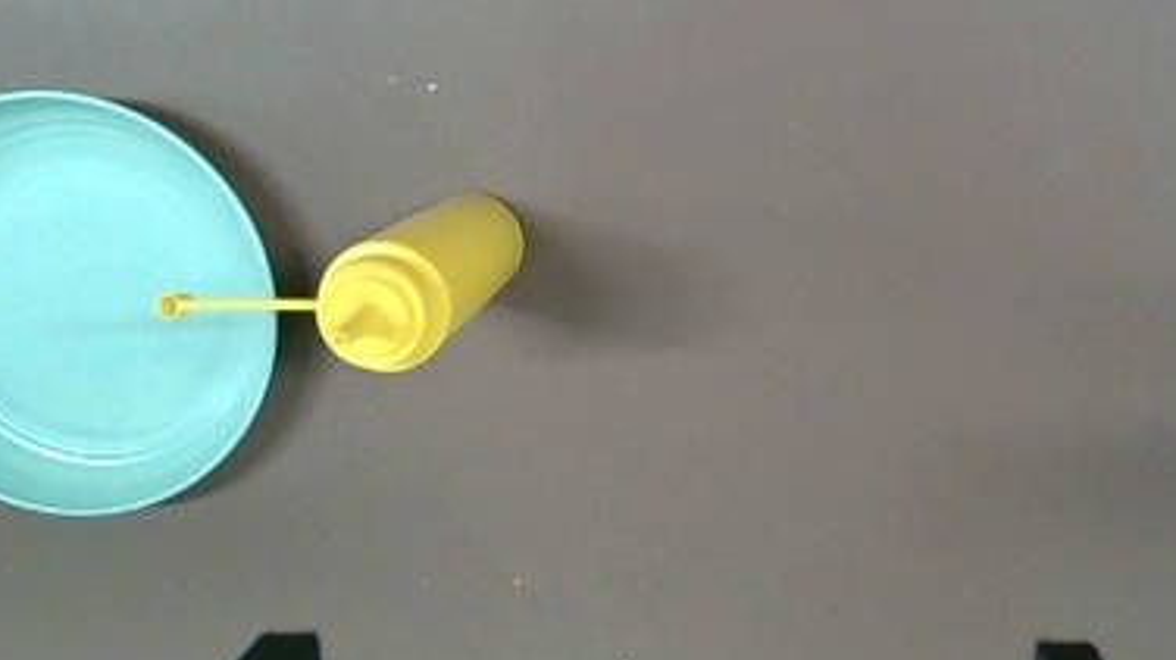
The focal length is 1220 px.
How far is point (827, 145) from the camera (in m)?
0.555
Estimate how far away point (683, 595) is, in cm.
59.1
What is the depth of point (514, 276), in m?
0.567
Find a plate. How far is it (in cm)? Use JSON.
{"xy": [23, 236], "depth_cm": 56.3}
